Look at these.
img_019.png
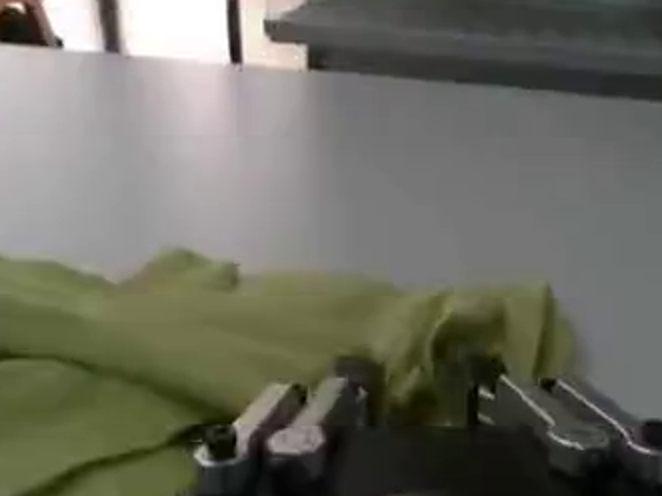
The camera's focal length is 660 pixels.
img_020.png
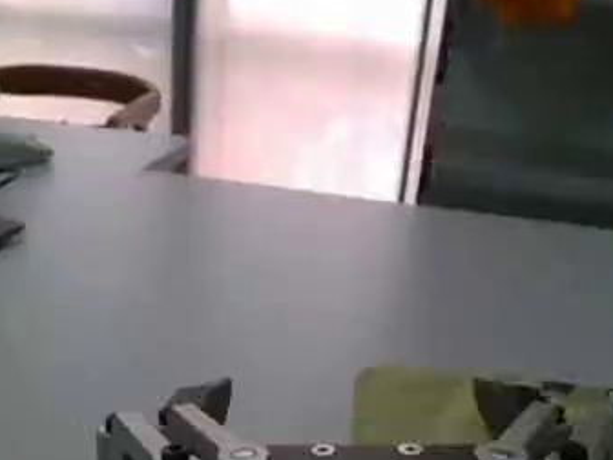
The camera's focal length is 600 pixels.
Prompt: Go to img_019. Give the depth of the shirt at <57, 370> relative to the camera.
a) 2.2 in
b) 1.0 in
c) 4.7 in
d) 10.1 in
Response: d

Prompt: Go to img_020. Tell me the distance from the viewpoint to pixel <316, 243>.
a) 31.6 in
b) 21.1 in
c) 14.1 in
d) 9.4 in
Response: b

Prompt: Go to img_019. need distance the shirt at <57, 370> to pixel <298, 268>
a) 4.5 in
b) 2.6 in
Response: a

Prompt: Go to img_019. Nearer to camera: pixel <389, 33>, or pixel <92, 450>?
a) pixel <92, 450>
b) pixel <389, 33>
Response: a

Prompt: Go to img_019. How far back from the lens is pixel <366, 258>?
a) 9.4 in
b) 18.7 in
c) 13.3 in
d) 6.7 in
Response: c

